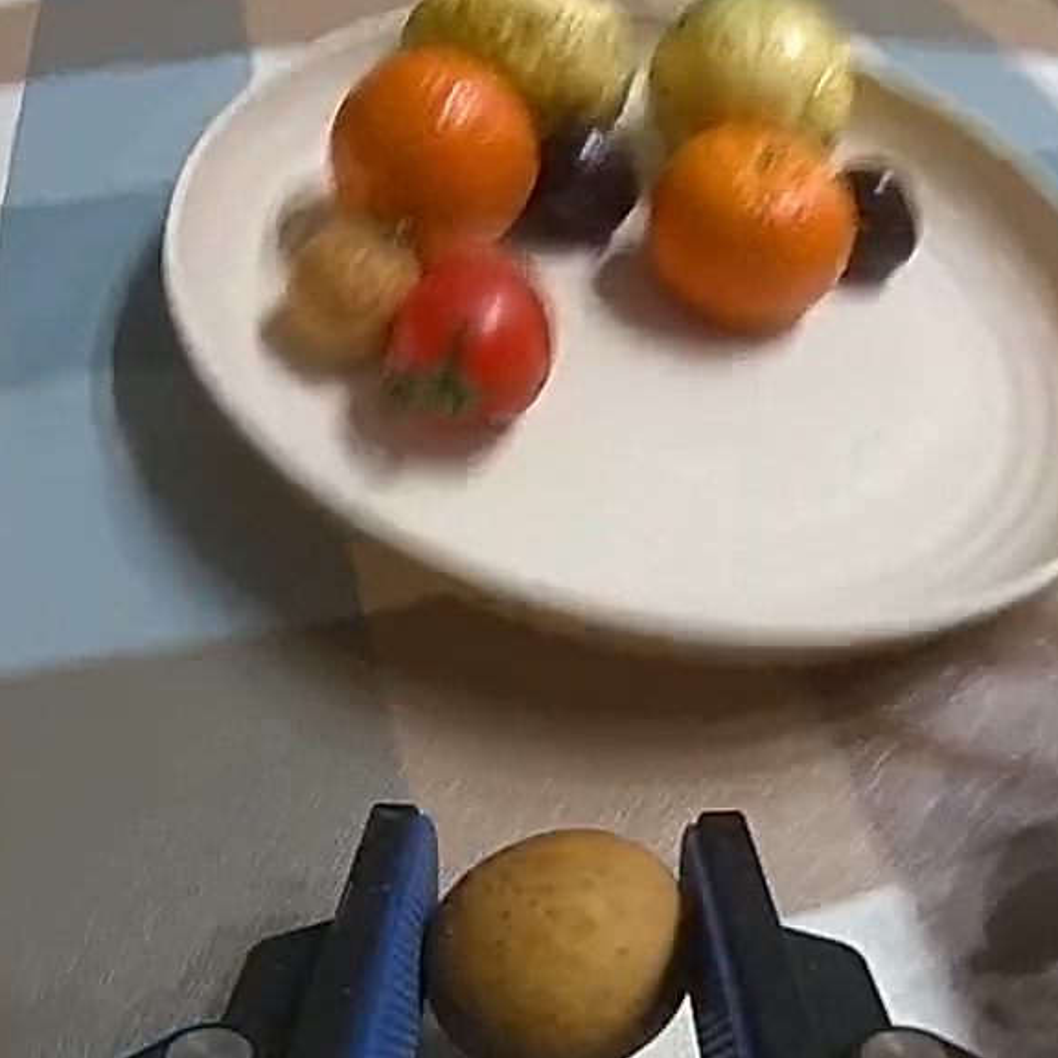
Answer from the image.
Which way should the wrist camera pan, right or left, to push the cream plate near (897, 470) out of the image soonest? left
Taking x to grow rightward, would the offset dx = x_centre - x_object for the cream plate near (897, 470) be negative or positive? negative
